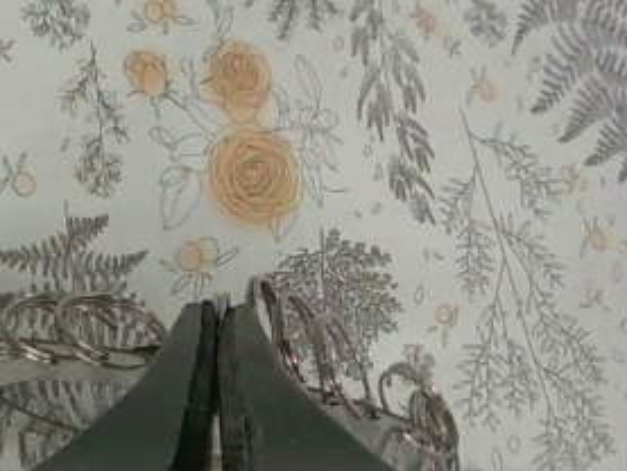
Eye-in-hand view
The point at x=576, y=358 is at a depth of 16.0in.
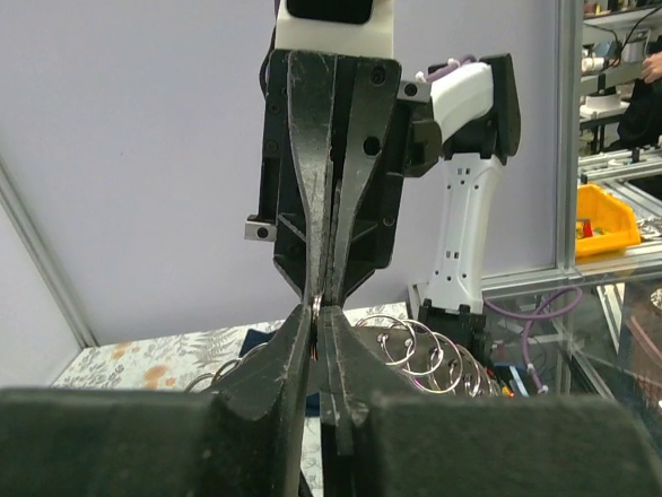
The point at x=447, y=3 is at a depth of 26.8in.
